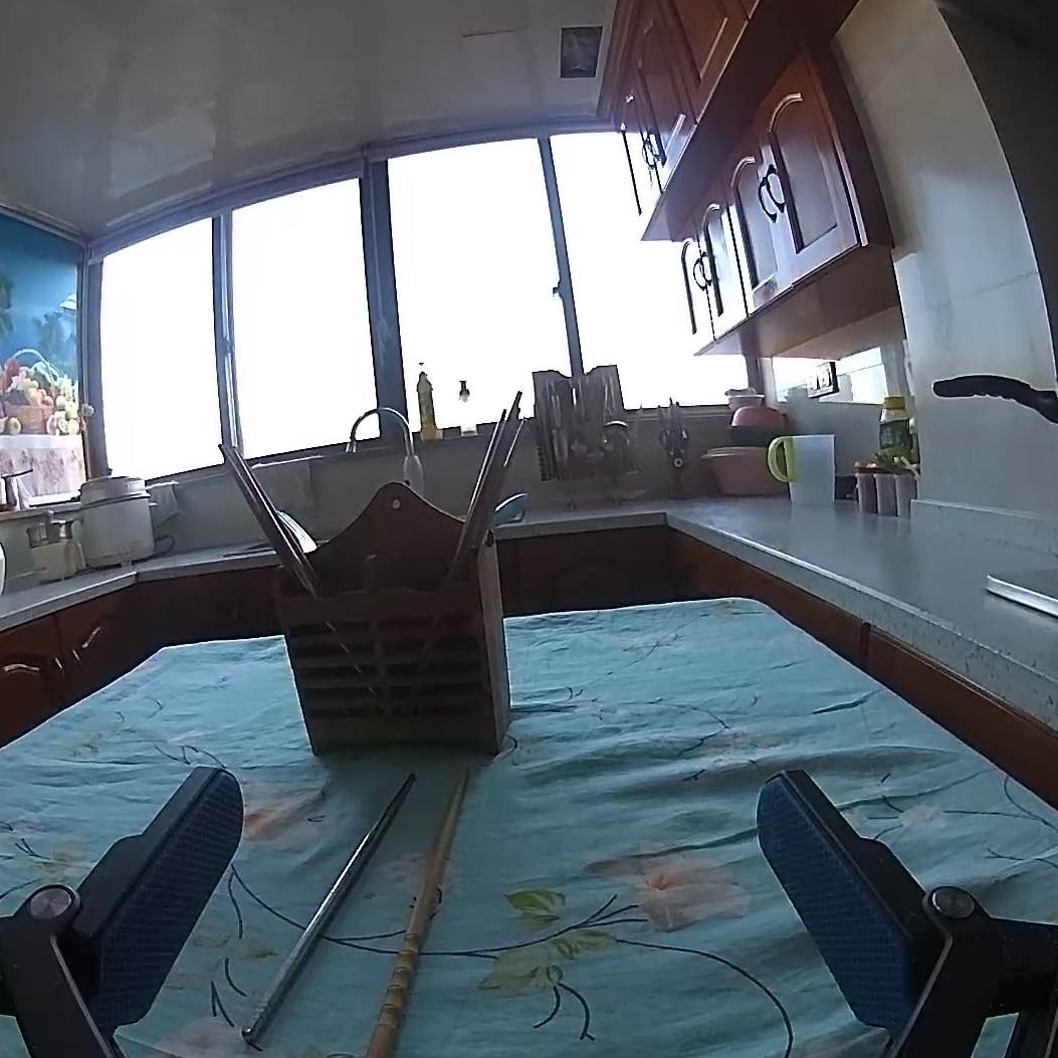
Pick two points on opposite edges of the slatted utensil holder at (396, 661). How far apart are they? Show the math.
Physical size ≈ 18.5 cm
Opposite edges: (380, 489), (401, 742)
Size in the image = √((401 − 380)² + (742 − 489)²) = 254 px
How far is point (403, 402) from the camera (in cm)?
209.3
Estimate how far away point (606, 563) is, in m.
1.426
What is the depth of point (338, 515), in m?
1.983
